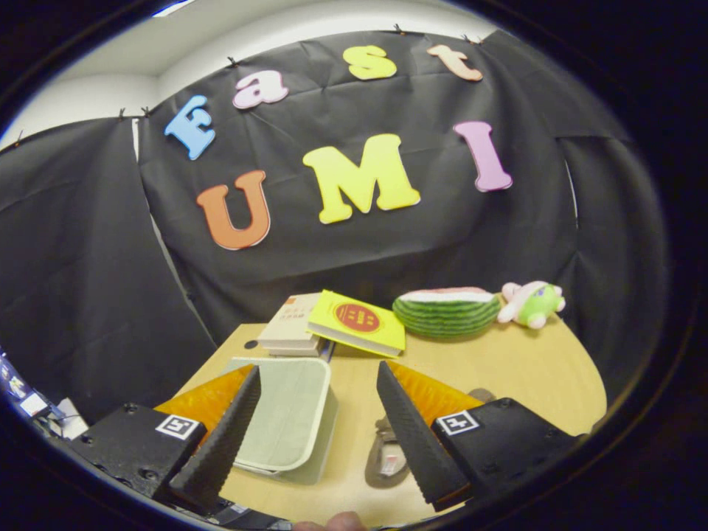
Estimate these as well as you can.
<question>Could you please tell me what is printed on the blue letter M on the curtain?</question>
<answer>The letter M is yellow, with nothing visibly printed on it.</answer>
<question>Tell me the distance from the viewpoint to the watermelon-shaped toy at pixel (447, 311). Tell me briefly.</question>
<answer>571 millimeters from the camera.</answer>
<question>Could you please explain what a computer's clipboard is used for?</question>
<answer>It temporarily holds copied or cut content so that it can be pasted elsewhere.</answer>
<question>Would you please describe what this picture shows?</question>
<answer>A black and orange gripper reaches toward a wooden table holding books, soft toys and a pale green container, with colourful letters on a black curtain behind.</answer>
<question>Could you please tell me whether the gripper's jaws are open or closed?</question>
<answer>They are open.</answer>
<question>Please tell me the depth of pixel (167, 346) as seen from the camera. Tell me briefly.</question>
<answer>Pixel (167, 346) sits about 761 millimeters away.</answer>
<question>Estimate how far from the lens pixel (208, 230) is. Tell me briefly.</question>
<answer>About 881 millimeters from the camera.</answer>
<question>Looking at this photo, would you say the yellow book at pixel (357, 322) is nearer to the camera than pixel (358, 392)? Return a boolean.</question>
<answer>false</answer>
